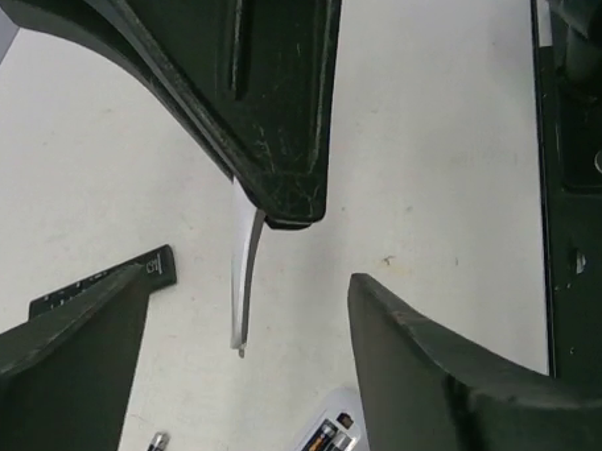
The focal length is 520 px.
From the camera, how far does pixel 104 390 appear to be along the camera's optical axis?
112mm

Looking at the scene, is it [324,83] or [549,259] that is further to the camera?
[549,259]

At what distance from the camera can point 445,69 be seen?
1.551 feet

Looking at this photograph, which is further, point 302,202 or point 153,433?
point 153,433

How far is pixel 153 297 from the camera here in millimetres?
448

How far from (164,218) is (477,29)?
33.8 cm

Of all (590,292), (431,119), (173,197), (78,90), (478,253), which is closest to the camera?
(590,292)

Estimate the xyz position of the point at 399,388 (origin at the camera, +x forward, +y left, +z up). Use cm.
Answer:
(9.7, -1.8, -3.0)

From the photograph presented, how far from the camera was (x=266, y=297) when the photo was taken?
41.7cm

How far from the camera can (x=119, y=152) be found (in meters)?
0.55

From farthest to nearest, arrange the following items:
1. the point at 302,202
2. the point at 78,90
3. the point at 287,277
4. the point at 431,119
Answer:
the point at 78,90 → the point at 431,119 → the point at 287,277 → the point at 302,202

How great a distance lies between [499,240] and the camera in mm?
383

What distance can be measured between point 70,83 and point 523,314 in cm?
58.1

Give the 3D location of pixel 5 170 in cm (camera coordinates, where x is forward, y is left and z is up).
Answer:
(59.9, 35.7, 6.6)

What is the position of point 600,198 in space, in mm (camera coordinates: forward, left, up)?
(376, -208, 19)

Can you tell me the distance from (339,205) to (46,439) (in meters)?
0.37

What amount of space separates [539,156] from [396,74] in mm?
149

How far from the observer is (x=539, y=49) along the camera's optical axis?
45.0 cm

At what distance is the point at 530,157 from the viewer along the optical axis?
40.7cm

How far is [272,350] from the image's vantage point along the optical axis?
394mm

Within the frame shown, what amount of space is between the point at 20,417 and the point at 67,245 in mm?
478

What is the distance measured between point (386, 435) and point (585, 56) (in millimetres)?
361

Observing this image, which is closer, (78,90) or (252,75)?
(252,75)
